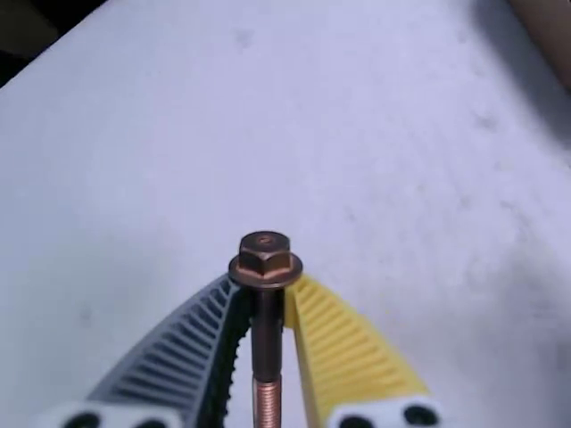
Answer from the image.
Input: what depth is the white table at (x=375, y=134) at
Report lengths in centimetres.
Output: 28.1 cm.
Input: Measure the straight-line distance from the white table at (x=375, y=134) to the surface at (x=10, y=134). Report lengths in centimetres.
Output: 29.6 cm.
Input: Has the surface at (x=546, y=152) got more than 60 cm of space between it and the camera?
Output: No.
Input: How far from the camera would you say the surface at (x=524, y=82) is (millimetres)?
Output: 266 mm.
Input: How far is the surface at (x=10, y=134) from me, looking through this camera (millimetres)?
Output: 334 mm.
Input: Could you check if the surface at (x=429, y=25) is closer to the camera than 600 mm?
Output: Yes.
